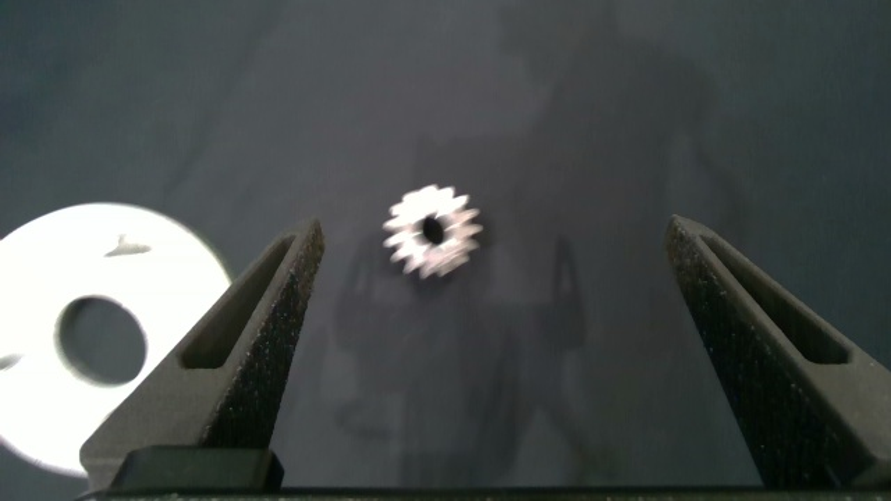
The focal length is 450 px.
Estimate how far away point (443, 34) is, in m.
0.236
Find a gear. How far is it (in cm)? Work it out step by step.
Position in the image: (432, 224)
Endpoints: (396, 247), (477, 210)
Apparent size = √((477 - 396)² + (247 - 210)²) = 89 px
Physical size ≈ 4.6 cm
Depth = focal length · physical size / apparent size = 450 · 4.6 / 89 = 23.3 cm
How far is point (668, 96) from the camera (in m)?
0.240
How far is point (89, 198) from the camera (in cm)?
23.5
